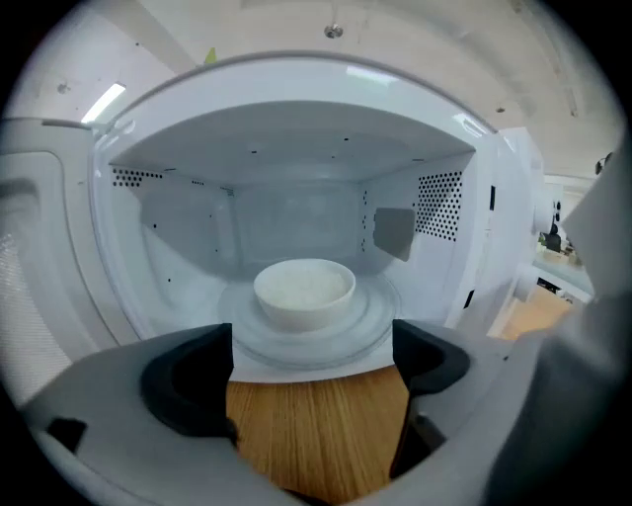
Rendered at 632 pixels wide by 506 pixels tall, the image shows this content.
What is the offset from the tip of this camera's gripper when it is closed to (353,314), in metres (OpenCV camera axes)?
(0.034, 0.019, 0.056)

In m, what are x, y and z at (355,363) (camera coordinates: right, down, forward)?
(0.037, 0.104, 0.121)

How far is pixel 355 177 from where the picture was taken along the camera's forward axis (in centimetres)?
25.5

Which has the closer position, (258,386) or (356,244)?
(258,386)

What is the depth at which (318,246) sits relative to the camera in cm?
34.9

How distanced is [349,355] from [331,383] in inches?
1.93

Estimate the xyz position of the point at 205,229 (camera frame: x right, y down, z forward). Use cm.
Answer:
(-18.4, -3.9, 21.2)

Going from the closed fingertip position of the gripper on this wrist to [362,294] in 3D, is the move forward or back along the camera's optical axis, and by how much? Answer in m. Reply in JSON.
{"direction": "forward", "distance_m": 0.091}

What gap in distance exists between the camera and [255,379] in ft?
0.369

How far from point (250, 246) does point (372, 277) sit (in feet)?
0.865

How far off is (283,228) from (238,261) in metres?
0.123

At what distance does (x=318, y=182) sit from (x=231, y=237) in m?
0.215

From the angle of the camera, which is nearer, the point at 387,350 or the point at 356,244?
the point at 387,350

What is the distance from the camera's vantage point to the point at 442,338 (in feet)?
0.184

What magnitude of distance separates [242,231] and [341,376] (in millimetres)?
312

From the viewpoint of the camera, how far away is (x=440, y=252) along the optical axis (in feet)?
0.420

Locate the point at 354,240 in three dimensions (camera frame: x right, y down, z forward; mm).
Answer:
(89, -31, 356)

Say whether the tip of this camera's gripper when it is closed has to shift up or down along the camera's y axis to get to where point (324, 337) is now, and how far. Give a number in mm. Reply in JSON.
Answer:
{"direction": "down", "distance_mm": 30}

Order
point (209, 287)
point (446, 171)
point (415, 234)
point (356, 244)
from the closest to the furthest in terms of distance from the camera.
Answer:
point (446, 171) < point (415, 234) < point (209, 287) < point (356, 244)

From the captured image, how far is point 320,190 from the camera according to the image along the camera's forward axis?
11.93 inches

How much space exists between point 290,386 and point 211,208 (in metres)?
0.285

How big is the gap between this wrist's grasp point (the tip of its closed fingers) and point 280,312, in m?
0.041

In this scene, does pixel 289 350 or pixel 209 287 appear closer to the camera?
pixel 289 350

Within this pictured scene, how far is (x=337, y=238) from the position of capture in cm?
34.9

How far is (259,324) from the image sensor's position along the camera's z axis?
0.145m

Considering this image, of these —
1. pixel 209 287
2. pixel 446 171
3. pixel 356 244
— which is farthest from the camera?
pixel 356 244

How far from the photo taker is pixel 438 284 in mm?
131
